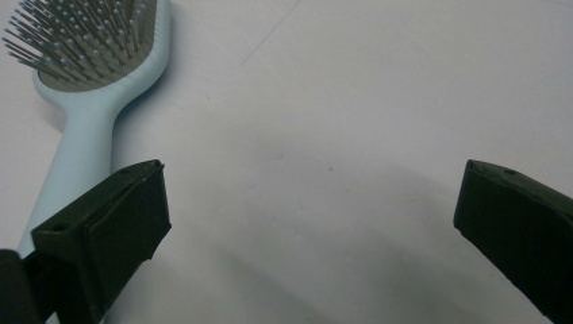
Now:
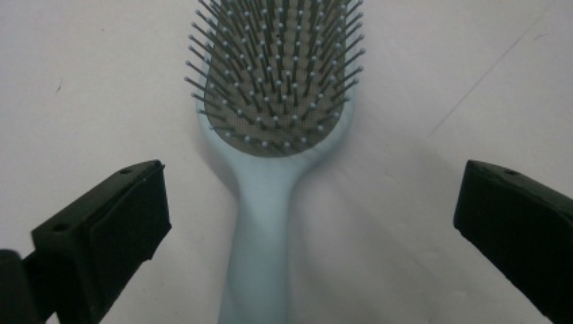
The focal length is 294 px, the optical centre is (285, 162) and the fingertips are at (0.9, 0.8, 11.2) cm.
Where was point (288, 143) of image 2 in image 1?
[104, 76]
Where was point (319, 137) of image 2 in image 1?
[132, 67]
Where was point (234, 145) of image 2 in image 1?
[60, 89]
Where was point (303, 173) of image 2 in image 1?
[125, 100]
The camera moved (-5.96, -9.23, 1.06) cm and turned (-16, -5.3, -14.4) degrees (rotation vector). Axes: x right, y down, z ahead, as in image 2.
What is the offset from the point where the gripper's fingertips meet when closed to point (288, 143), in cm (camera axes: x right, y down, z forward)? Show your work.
Match in image 1: (104, 76)
Lens distortion: small
Corrected for the turn = (104, 76) rotated by (16, 5.3, 14.4) degrees = (155, -62)
Disparity in y = -62 - 143 = -205 px
Pixels from centre = -62 - 162 = -224 px
Depth = (focal length * move down - pixels from centre * move ahead) / disparity = (294 * (-9.23) - (-224) * 1.06) / (-205) = (-2713.62 - (-237.44)) / (-205) = -2476.18 / (-205) = 12.1 cm
Right of the camera = (x - centre x) * depth / focal length = (288 - 285) * 12.1 / 294 = 0.1 cm
Down from the camera = (y - centre y) * depth / focal length = (143 - 162) * 12.1 / 294 = -0.8 cm
Offset = (right, down, depth) - fingertips = (0.1, -0.8, 12.1) - (0.9, 0.8, 11.2) = (-0.8, -1.6, 0.9) cm
Between the fingers? maybe
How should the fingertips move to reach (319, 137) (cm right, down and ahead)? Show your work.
Match in image 1: (132, 67)
Lens distortion: small
Corrected for the turn = (132, 67) rotated by (16, 5.3, 14.4) degrees = (186, -67)
Disparity in y = -67 - 137 = -204 px
Pixels from centre = -67 - 162 = -229 px
Depth = (focal length * move down - pixels from centre * move ahead) / disparity = (294 * (-9.23) - (-229) * 1.06) / (-204) = (-2713.62 - (-242.74)) / (-204) = -2470.88 / (-204) = 12.1 cm
Right of the camera = (x - centre x) * depth / focal length = (319 - 285) * 12.1 / 294 = 1.4 cm
Down from the camera = (y - centre y) * depth / focal length = (137 - 162) * 12.1 / 294 = -1.0 cm
Offset = (right, down, depth) - fingertips = (1.4, -1.0, 12.1) - (0.9, 0.8, 11.2) = (0.5, -1.8, 0.9) cm
Between the fingers? maybe
